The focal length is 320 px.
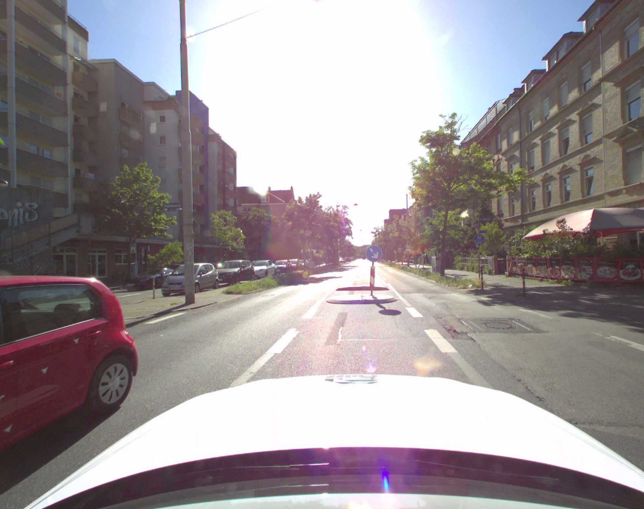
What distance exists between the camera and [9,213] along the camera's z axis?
61.3 feet

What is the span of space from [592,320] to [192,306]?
37.7ft

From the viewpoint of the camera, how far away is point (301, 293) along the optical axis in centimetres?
1435

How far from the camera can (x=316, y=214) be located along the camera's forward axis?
113 feet

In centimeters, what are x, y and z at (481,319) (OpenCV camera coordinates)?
(378, 150, 724)

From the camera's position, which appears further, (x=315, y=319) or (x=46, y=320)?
(x=315, y=319)

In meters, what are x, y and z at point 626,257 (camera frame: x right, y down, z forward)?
(12.56, 0.15, 12.18)

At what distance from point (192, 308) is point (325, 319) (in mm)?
5329

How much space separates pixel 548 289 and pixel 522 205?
20421mm

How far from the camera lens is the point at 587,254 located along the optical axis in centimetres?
1264

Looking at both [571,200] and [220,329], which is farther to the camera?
[571,200]

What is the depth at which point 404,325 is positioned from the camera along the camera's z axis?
6893mm

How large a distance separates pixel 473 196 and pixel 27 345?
21273mm

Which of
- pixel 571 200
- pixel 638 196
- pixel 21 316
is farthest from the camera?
pixel 571 200

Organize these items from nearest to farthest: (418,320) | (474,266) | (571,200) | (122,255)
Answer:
1. (418,320)
2. (571,200)
3. (474,266)
4. (122,255)

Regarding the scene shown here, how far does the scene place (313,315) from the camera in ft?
28.5

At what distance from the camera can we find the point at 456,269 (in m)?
31.6

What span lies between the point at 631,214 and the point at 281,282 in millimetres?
19484

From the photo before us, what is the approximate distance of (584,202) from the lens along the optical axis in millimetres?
20763

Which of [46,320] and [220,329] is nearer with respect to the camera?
[46,320]

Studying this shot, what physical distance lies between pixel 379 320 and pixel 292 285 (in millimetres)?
13000

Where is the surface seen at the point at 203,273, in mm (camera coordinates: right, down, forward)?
(-6156, 1000, 17281)

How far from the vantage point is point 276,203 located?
68.7m
